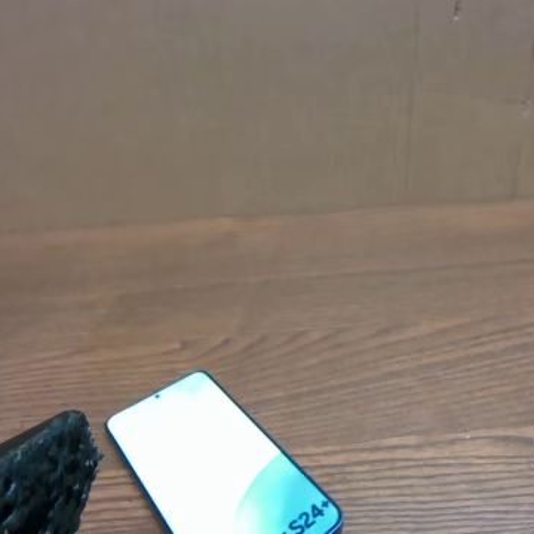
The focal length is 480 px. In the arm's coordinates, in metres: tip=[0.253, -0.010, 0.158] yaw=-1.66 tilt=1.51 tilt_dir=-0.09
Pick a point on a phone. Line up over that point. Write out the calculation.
Phone: pixel (224, 482)
Where the gripper would land: below the picture
Offset right in the picture: about -0.061 m
Offset up in the picture: about 0.110 m
Picture right, in the arm's axes = (cos(yaw), sin(yaw)) = (cos(-1.66), sin(-1.66)) = (-0.089, -0.996)
Picture up, in the arm's axes = (-sin(yaw), cos(yaw)) = (0.996, -0.089)
Move = offset right * picture right + offset up * picture up = -0.061 * (-0.089, -0.996) + 0.110 * (0.996, -0.089) = (0.115, 0.051) m
Target = tip + move = (0.253, -0.010) + (0.115, 0.051) = (0.368, 0.041) m
Length of the move = sqrt(0.115^2 + 0.051^2) = 0.126 m
Lined up before the move (within 0.02 m)? 0.126 >= 0.02, so no
